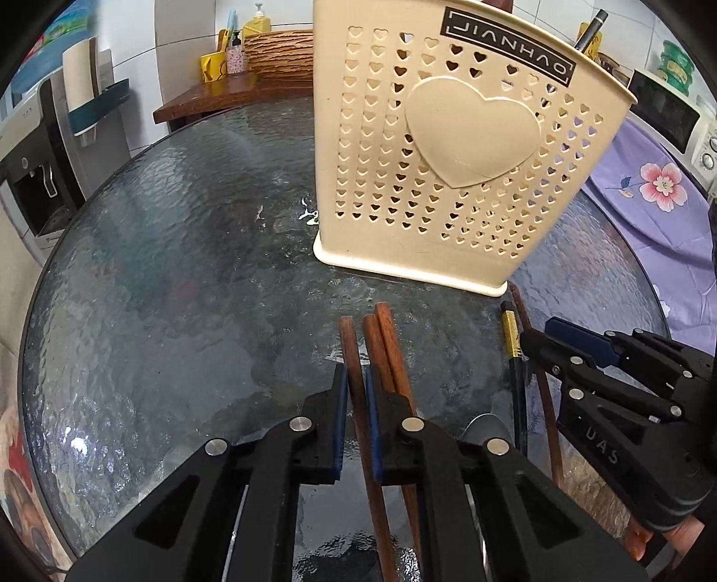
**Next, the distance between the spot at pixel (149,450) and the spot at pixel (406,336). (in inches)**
~6.1in.

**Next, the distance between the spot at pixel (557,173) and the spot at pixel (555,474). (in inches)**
~6.2in.

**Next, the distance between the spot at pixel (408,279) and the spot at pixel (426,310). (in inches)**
~0.9in.

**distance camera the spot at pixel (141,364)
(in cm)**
~12.0cm.

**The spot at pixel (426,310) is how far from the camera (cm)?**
~16.2cm.

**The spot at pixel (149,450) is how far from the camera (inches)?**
~3.7in.

